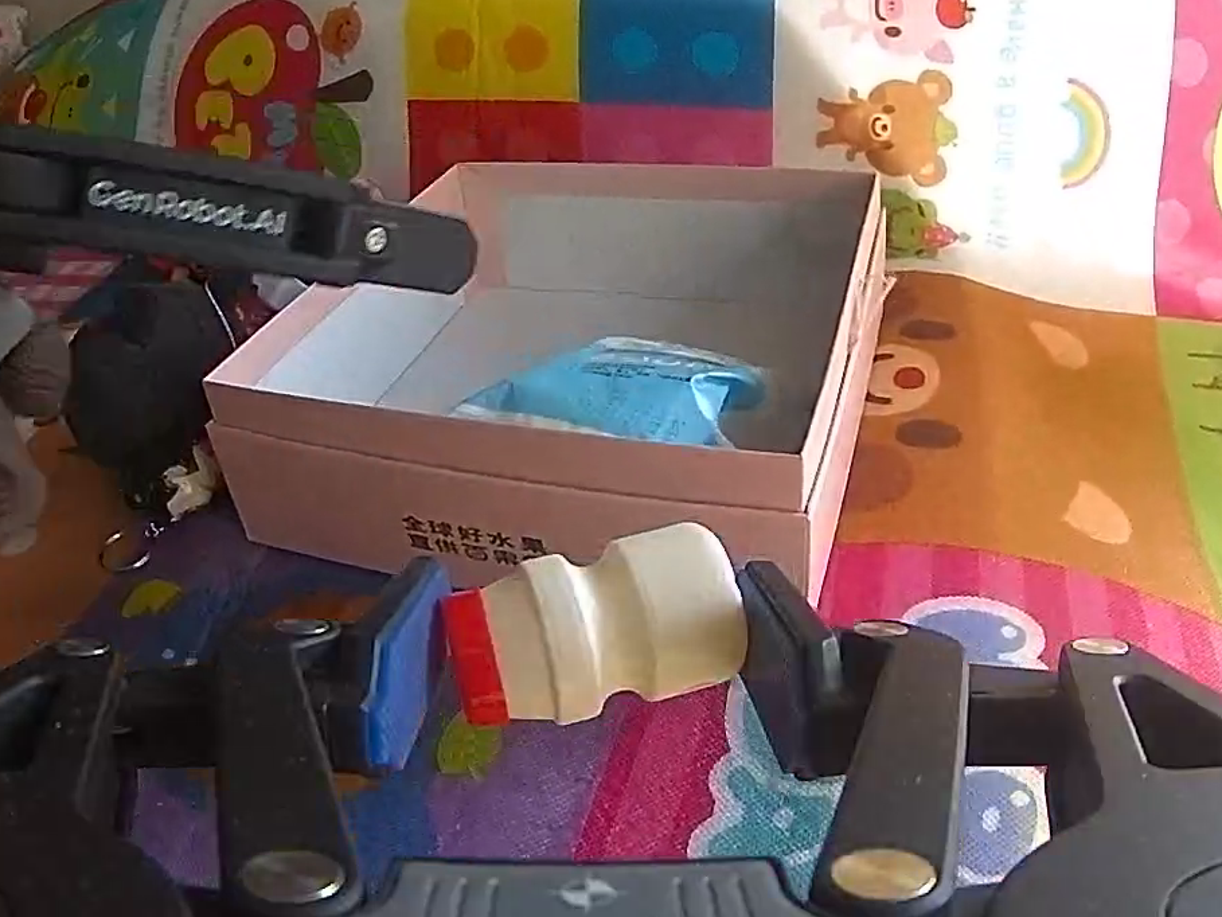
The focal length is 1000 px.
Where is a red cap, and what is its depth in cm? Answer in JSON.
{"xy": [465, 621], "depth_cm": 12.1}
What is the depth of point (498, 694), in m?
0.118
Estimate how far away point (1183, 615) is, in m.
0.283
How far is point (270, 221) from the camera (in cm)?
16.6
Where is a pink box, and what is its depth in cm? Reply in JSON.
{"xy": [346, 457], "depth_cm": 30.0}
